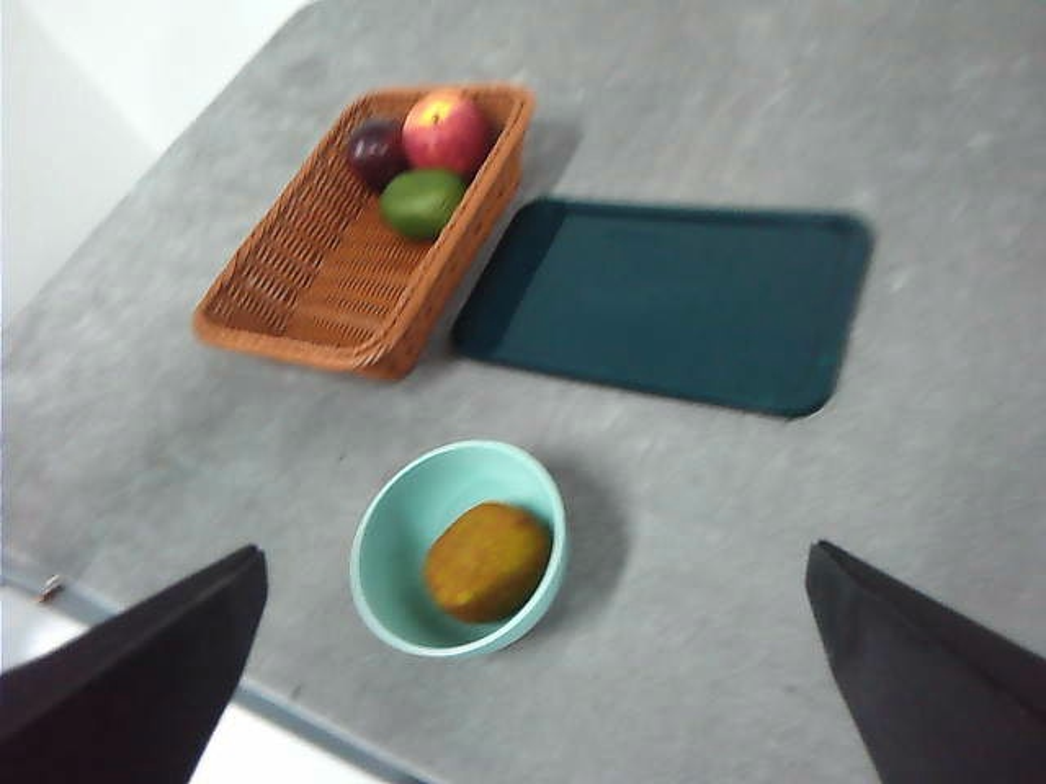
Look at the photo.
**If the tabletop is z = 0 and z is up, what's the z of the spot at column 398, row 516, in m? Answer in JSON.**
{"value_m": 0.043}

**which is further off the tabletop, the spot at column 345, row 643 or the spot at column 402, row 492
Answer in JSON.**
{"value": "spot at column 402, row 492"}

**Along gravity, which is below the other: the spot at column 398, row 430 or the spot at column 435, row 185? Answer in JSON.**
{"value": "spot at column 398, row 430"}

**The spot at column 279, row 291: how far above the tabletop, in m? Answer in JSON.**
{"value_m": 0.025}

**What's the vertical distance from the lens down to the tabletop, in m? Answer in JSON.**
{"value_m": 0.390}

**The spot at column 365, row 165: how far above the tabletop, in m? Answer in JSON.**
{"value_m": 0.057}

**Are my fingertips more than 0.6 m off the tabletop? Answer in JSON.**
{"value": false}

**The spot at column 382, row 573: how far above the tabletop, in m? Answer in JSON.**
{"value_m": 0.041}

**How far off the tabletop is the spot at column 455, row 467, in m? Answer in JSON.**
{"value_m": 0.044}

